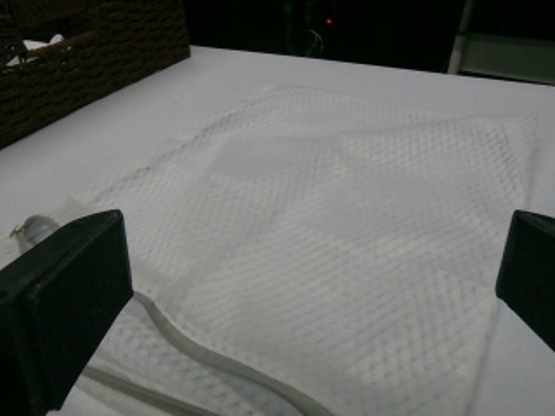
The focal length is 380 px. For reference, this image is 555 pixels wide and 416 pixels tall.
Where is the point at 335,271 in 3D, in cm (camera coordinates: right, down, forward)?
(3.3, 3.6, 21.6)

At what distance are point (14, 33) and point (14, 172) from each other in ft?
0.42

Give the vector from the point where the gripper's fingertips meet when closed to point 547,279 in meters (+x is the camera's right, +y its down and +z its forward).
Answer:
(0.048, 0.007, -0.033)

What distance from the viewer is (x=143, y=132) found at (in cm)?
36.8

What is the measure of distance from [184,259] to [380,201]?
136 mm

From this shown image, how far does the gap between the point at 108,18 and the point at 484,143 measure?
0.40 m

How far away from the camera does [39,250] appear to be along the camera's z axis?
0.07 metres

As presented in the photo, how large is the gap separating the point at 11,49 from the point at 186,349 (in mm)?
332

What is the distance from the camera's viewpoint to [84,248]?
73 mm

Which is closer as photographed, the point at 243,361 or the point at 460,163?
the point at 243,361

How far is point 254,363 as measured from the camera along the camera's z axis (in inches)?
6.90

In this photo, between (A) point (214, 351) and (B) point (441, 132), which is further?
(B) point (441, 132)

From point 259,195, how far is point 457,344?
0.513 feet

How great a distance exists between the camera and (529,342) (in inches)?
6.95

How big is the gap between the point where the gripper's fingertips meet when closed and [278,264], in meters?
0.11

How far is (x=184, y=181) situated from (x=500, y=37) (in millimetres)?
1529

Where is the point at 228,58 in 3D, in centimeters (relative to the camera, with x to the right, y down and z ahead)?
(-6.9, -20.9, 52.3)

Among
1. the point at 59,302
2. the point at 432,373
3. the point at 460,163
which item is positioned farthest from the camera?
the point at 460,163

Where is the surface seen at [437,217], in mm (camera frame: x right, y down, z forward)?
(104, 6, 243)

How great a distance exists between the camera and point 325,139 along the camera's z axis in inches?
12.93

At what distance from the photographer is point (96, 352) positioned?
0.18m

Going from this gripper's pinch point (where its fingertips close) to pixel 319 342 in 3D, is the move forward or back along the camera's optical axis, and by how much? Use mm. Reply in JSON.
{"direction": "forward", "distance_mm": 70}

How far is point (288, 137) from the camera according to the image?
0.33 m

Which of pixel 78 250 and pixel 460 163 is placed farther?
pixel 460 163

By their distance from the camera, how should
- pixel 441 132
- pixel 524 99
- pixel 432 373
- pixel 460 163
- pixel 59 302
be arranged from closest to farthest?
pixel 59 302 < pixel 432 373 < pixel 460 163 < pixel 441 132 < pixel 524 99

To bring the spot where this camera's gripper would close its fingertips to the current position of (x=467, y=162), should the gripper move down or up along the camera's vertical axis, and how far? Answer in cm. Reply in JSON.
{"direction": "up", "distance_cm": 4.4}

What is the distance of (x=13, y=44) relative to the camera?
340 mm
